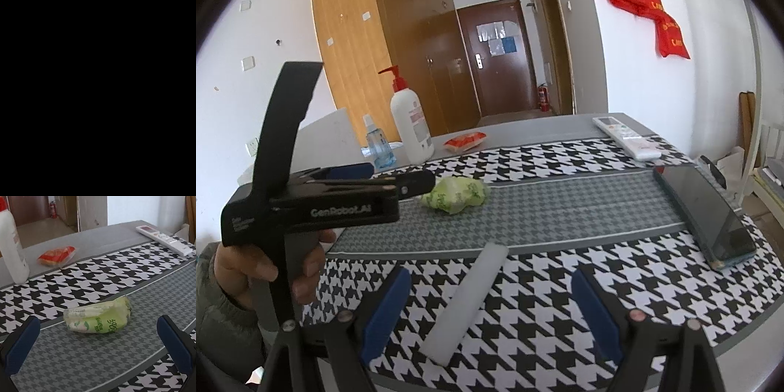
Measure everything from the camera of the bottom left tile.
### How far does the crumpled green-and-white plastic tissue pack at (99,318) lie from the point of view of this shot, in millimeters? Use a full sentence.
The distance between the lens and the crumpled green-and-white plastic tissue pack at (99,318) is 163 millimeters.

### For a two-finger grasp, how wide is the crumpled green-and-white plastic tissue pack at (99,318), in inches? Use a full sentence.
The width across the crumpled green-and-white plastic tissue pack at (99,318) works out to 1.5 inches.

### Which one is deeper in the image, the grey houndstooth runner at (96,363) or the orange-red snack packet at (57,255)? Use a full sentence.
Of the orange-red snack packet at (57,255) and the grey houndstooth runner at (96,363), the one with the larger depth is the orange-red snack packet.

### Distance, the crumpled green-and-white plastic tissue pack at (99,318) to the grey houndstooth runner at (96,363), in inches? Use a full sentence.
A string stretched from the crumpled green-and-white plastic tissue pack at (99,318) to the grey houndstooth runner at (96,363) would measure 2.2 inches.

